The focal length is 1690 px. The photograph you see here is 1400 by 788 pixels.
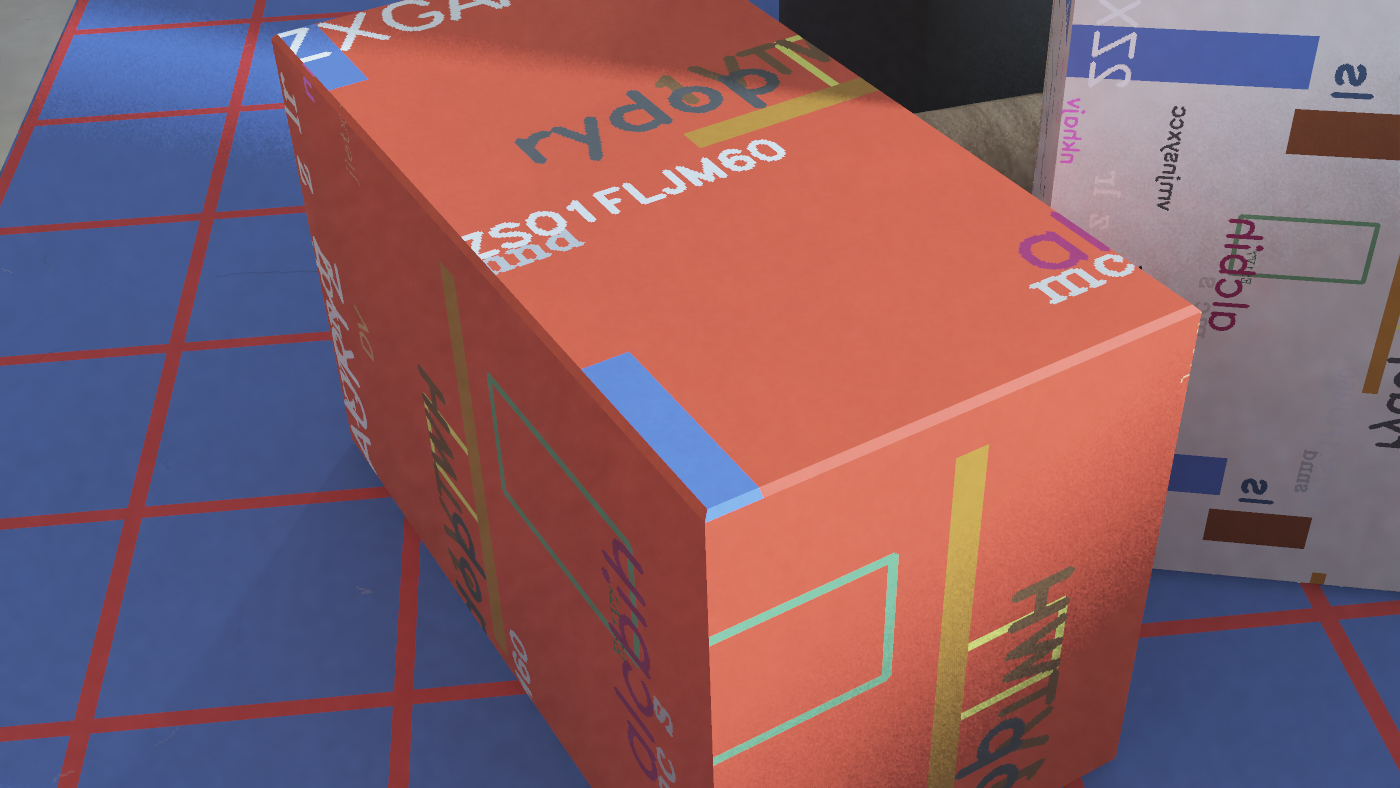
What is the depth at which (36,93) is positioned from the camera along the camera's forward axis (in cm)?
39.6

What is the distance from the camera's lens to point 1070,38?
8.24 inches

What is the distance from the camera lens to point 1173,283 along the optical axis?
22.8 centimetres

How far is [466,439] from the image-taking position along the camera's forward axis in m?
0.225

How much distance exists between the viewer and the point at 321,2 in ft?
1.405

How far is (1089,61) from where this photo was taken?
21.0 cm

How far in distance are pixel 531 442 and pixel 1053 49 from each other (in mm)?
107

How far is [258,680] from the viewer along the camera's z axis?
9.78 inches

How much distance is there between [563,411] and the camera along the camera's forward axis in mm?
186

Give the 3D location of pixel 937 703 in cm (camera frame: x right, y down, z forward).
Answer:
(2.8, 3.7, 20.0)

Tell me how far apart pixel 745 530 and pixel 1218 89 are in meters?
0.091

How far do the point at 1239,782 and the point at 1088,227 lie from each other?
7.8 centimetres

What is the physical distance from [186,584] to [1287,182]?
172 millimetres

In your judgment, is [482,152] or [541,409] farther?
[482,152]

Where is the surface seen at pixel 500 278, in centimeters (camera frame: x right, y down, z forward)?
(-2.3, -1.3, 19.3)

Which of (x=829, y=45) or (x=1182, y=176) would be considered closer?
(x=1182, y=176)

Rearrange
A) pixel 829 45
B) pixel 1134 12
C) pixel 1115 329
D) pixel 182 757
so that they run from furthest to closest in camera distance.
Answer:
pixel 829 45
pixel 182 757
pixel 1134 12
pixel 1115 329
